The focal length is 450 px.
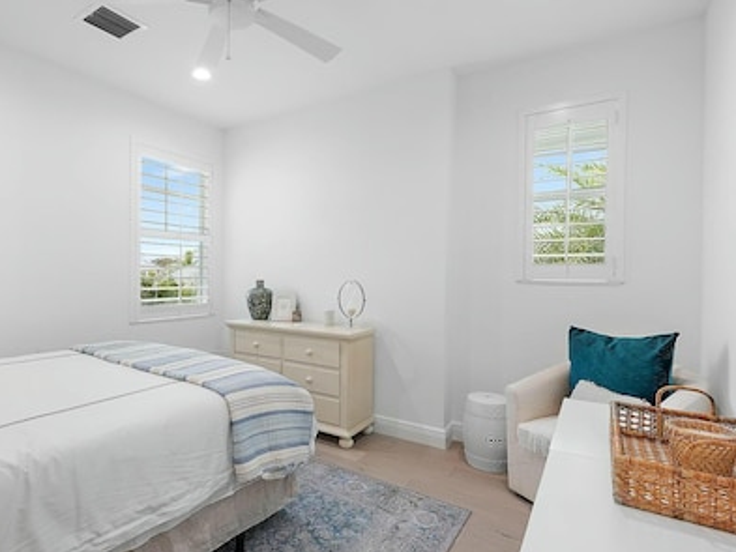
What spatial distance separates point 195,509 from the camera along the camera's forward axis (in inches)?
60.9

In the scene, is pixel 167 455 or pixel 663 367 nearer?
pixel 167 455

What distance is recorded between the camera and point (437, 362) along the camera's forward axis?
3227 mm

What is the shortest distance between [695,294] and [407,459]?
191cm

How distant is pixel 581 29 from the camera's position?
2.81m

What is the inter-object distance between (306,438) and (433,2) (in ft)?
7.44

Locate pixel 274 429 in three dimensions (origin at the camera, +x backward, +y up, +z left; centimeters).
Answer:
(-181, -64, 40)

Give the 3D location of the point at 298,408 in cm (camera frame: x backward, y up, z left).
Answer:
(-193, -58, 32)

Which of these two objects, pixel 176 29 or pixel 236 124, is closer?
pixel 176 29

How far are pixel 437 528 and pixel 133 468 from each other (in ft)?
4.81

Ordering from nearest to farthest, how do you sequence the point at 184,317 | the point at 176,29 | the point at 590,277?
the point at 176,29, the point at 590,277, the point at 184,317

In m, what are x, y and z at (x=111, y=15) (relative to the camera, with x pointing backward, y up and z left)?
(-2.26, 1.40, 1.39)

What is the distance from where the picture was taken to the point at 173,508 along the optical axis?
4.76ft

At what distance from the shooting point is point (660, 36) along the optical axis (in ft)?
9.32

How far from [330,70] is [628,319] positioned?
249cm

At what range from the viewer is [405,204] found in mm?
3367

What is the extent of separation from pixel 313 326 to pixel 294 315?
1.05 ft

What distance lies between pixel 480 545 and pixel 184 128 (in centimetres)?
371

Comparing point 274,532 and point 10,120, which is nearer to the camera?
point 274,532

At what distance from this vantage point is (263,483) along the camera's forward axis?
193 centimetres

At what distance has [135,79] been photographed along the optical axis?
3099mm

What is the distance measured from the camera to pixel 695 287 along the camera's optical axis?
2780mm

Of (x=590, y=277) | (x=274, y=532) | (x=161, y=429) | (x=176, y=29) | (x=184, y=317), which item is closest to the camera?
(x=161, y=429)
